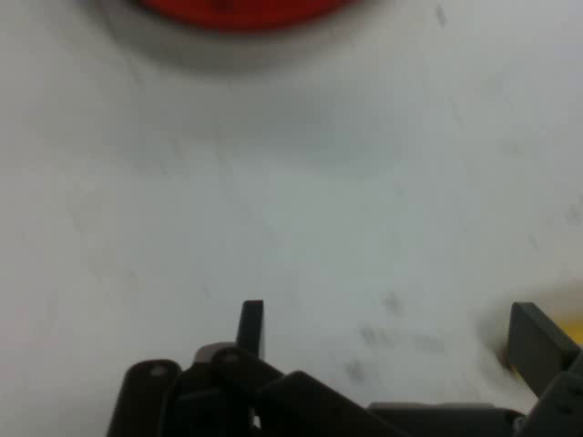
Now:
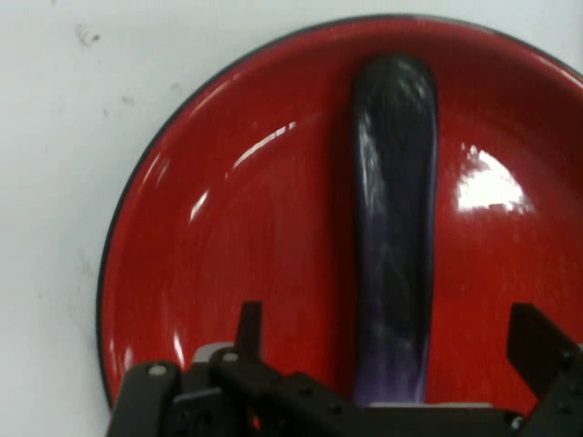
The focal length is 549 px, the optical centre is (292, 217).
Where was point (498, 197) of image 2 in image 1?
out of view
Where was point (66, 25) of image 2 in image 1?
out of view
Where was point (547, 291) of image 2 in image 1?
out of view
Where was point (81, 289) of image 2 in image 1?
out of view
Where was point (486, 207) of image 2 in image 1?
out of view
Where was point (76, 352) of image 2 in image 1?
out of view
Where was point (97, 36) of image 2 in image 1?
out of view
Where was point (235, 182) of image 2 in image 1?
out of view
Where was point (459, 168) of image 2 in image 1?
out of view
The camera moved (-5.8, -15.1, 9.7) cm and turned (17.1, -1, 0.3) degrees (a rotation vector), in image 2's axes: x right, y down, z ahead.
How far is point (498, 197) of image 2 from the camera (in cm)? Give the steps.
Same point in image 1: out of view, so can't triangulate
Depth by eye ≈ 25.6 cm
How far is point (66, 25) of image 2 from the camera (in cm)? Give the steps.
Same point in image 1: out of view, so can't triangulate
Depth by eye ≈ 29.7 cm
